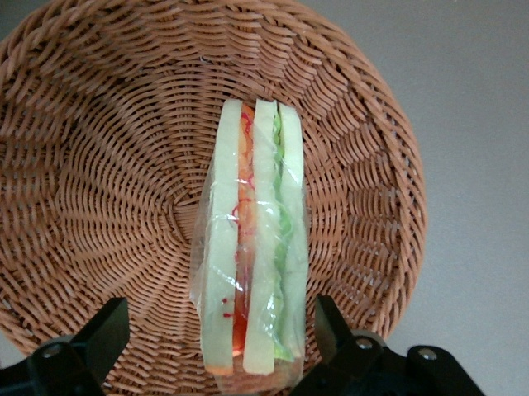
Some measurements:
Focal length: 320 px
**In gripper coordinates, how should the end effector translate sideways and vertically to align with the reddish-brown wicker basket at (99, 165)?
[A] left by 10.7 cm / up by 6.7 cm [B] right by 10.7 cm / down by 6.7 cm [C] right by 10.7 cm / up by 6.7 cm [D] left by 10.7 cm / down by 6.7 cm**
[A]

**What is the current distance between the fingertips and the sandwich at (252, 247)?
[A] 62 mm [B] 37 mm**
[B]

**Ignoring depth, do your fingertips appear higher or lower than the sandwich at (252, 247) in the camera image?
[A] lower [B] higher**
[A]

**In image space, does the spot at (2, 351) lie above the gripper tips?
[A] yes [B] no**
[B]

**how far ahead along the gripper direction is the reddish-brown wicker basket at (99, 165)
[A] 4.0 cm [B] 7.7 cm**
[B]

